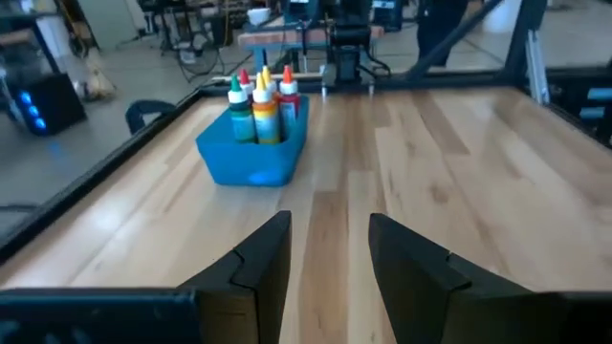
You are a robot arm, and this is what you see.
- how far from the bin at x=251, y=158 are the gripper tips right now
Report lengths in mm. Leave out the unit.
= 301
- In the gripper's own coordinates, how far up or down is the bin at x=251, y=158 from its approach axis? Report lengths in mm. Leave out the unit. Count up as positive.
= -60
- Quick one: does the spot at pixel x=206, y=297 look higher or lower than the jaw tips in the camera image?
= lower
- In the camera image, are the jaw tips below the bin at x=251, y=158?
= yes
